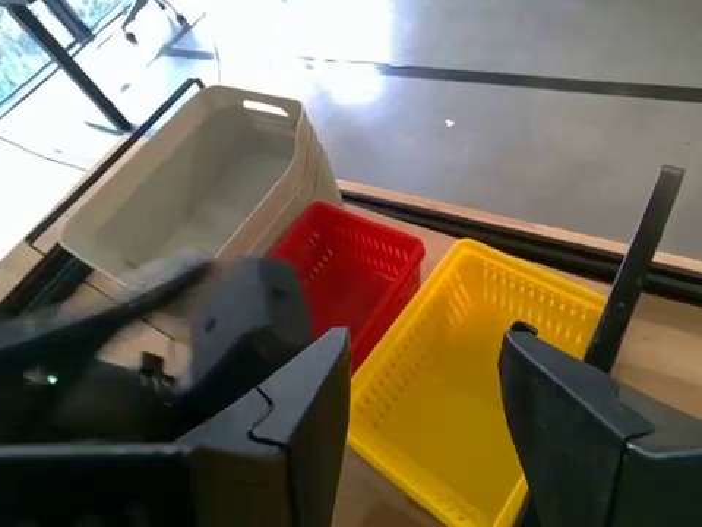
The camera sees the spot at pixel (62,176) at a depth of 259.1 cm.
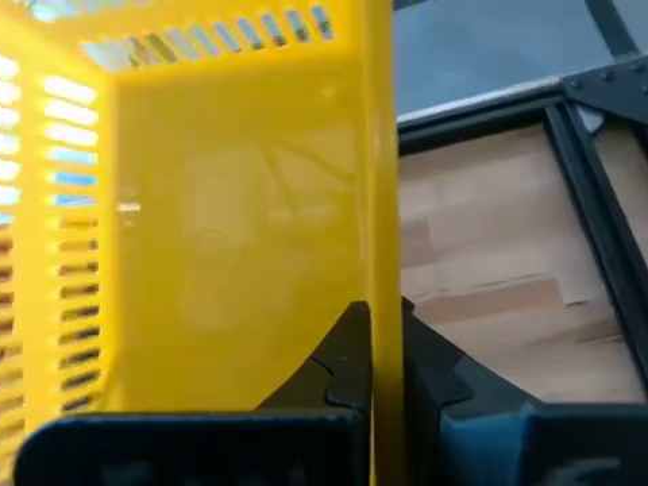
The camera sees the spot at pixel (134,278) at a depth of 18.4 cm.
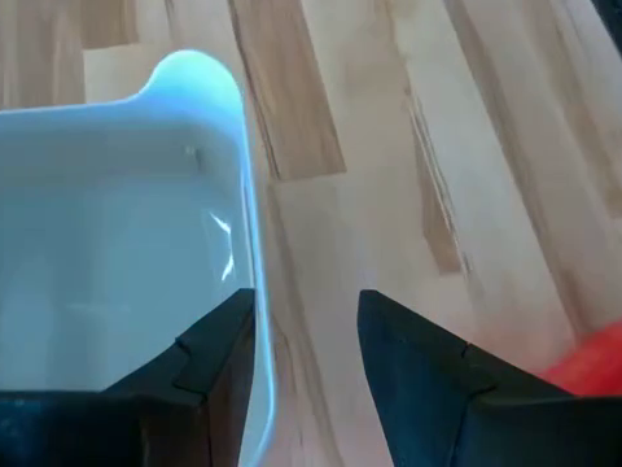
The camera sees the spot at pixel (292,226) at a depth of 21.4 cm.
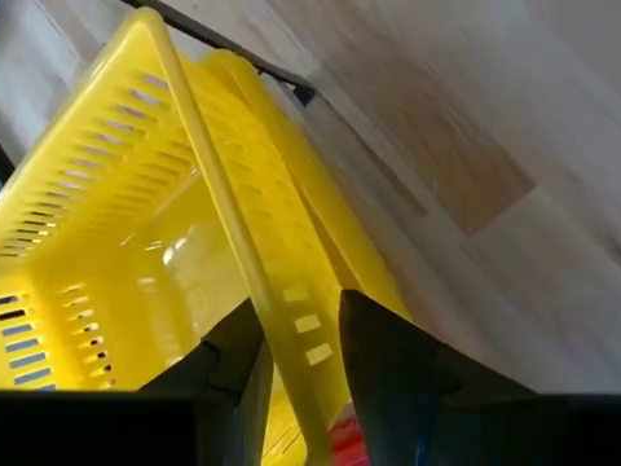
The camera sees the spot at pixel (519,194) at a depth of 20.3 cm.
